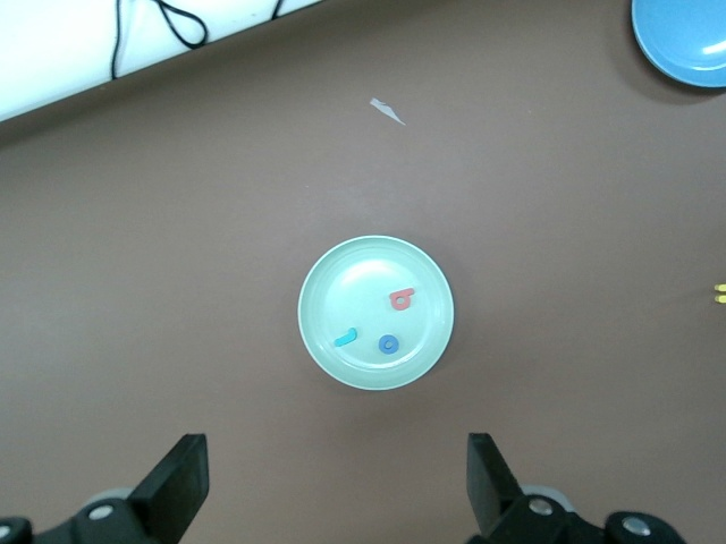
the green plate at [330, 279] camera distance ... 57.8 cm
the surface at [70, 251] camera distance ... 60.6 cm
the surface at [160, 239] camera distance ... 59.7 cm
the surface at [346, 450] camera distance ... 59.1 cm
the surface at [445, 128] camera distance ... 56.6 cm
